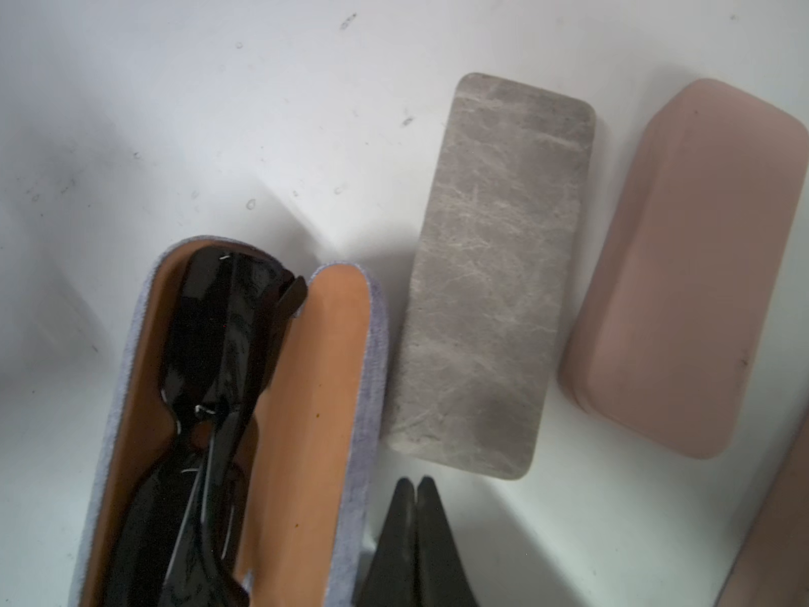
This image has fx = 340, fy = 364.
At full length, the grey closed case measures close to 15.8 cm.
The z-distance from the camera to the grey closed case is 14.5 cm.
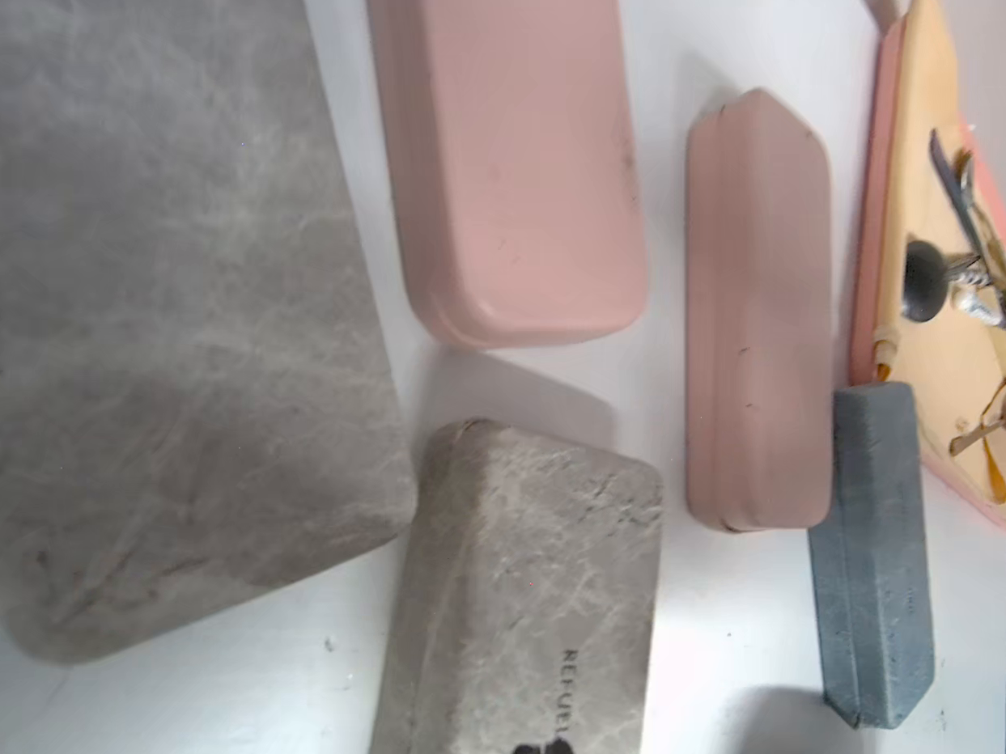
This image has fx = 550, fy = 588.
At full length, the blue-grey case measures close to 15.8 cm.
The z-distance from the camera to the blue-grey case is 26.4 cm.
